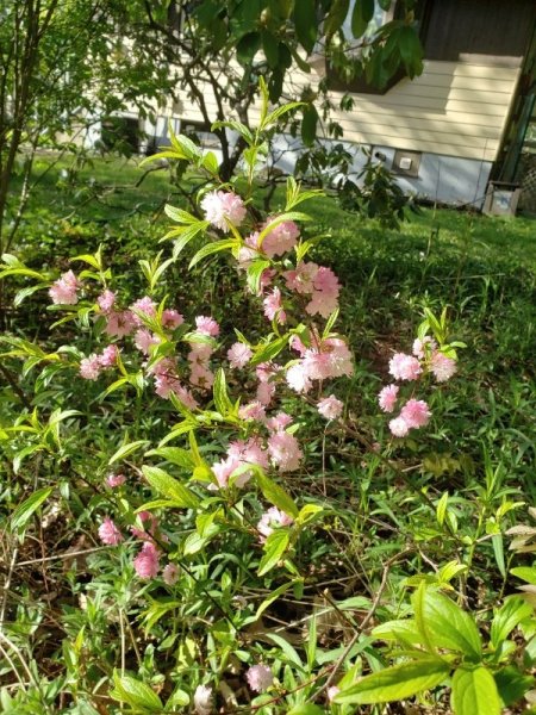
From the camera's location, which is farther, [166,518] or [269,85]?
[269,85]

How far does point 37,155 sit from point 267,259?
485 cm

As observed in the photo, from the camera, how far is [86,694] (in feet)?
4.11

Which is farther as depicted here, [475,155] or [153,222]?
[475,155]

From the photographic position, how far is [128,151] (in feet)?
11.8

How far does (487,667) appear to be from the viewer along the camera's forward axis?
635 mm

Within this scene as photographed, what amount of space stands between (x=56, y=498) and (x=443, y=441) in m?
1.41

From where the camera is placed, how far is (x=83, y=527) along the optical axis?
6.07 feet

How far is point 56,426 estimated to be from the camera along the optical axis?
1.30 metres

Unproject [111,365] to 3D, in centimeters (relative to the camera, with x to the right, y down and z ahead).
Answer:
(-42, 2, 155)

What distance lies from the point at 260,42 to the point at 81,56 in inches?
64.7

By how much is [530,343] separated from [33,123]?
2934 millimetres

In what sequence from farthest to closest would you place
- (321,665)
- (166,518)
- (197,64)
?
(197,64) > (166,518) > (321,665)

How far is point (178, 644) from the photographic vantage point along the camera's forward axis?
58.8 inches

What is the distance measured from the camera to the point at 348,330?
3.03 metres

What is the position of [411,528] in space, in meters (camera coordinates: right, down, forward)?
(0.37, 0.44, 1.50)

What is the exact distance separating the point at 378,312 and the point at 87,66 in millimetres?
2190

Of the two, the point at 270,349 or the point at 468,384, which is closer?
the point at 270,349

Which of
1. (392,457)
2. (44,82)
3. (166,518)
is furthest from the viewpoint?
(44,82)

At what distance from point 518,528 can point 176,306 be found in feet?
7.49

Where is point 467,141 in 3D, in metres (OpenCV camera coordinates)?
(2.97, -3.22, 8.67)

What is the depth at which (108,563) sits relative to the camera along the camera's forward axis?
1.63 meters

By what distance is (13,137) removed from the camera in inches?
107
